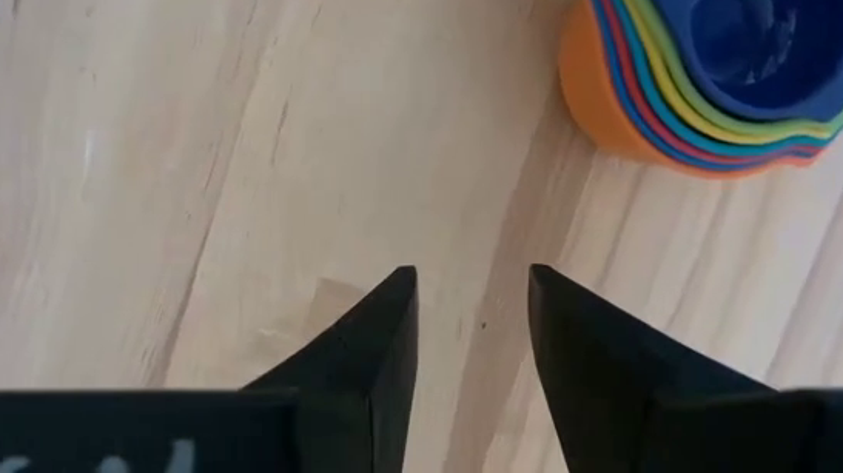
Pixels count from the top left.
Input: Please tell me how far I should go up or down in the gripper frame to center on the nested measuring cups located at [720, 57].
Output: 1.7 in up
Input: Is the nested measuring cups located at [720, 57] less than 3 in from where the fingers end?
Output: no
